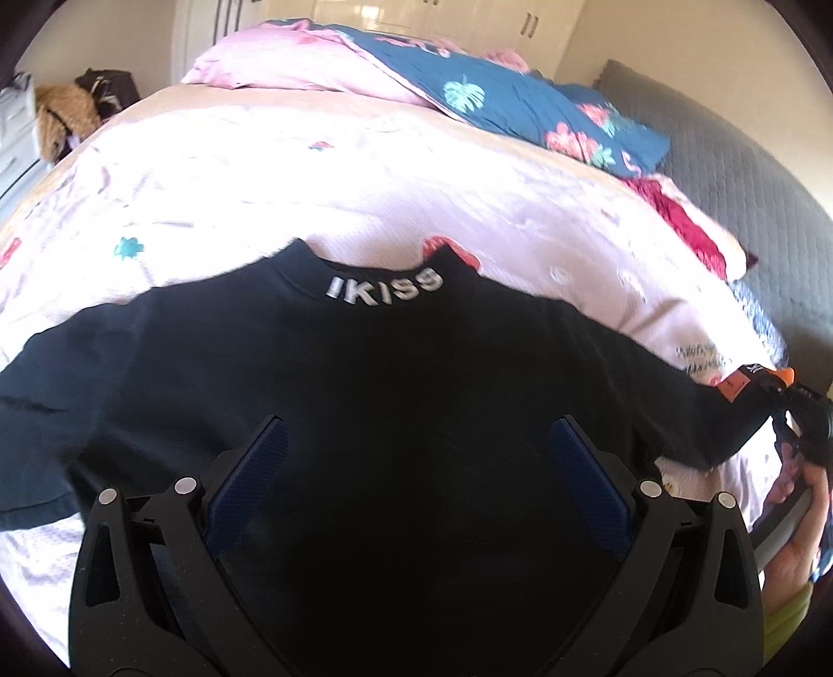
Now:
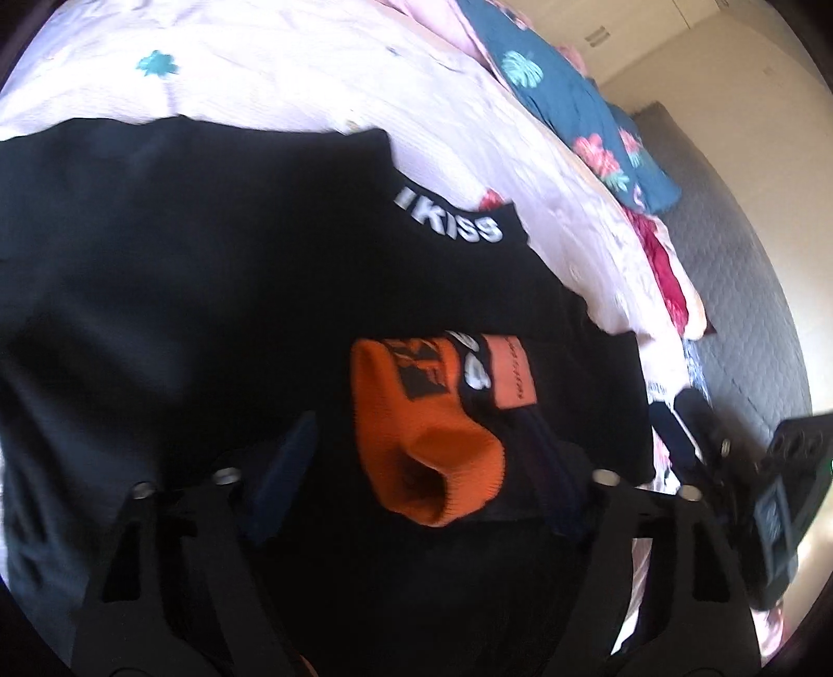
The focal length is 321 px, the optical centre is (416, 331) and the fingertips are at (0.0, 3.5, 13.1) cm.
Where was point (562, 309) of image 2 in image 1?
[539, 321]
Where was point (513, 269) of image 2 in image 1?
[466, 306]
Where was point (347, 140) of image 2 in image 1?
[273, 259]
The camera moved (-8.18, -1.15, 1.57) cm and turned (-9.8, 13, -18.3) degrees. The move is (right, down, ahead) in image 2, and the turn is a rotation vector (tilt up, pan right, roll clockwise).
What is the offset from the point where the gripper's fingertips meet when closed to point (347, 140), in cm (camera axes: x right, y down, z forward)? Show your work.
Same point in image 1: (273, 259)
Lens distortion: significant, but it mostly cancels in the depth
Corrected for the turn = (273, 259) rotated by (9.8, -13, 18.3) degrees = (208, 120)
Disparity in x = 208 - 347 = -139 px
Pixels from centre = 208 - 416 = -208 px
Depth = (focal length * move right - pixels from centre * move ahead) / disparity = (321 * (-8.18) - (-208) * 1.57) / (-139) = (-2625.78 - (-326.56)) / (-139) = -2299.22 / (-139) = 16.5 cm
Right of the camera ≈ -4.1 cm
Down from the camera ≈ -11.5 cm
From the fingertips = (right, down, depth) - fingertips = (-4.1, -11.5, 16.5) - (0.0, 3.5, 13.1) = (-4.1, -15.0, 3.4) cm
Between the fingers? no
